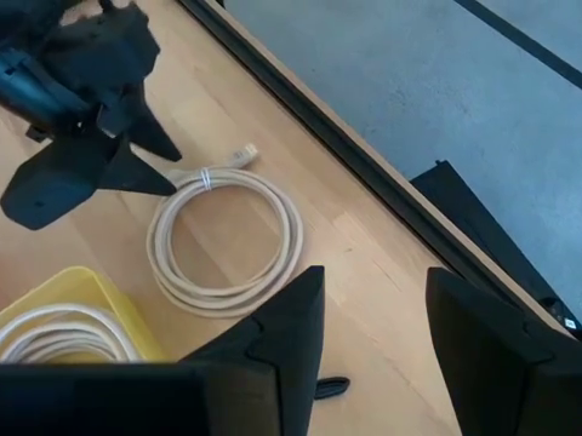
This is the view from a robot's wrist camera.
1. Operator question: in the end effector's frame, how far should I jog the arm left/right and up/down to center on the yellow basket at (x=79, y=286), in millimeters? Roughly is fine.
218 mm left, 105 mm down
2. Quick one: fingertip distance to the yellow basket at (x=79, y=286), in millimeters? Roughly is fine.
Around 297 mm
